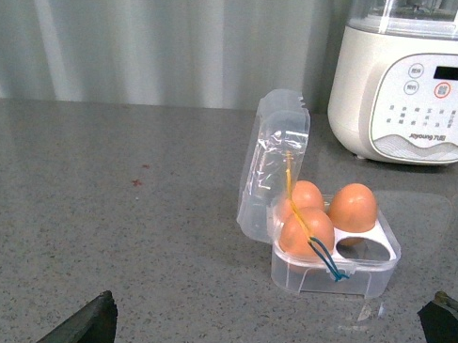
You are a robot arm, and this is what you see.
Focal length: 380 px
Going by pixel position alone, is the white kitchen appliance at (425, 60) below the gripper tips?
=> no
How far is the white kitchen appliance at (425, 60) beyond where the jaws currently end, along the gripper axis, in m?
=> 0.386 metres
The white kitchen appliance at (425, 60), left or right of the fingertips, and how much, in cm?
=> 20.9 centimetres to the right
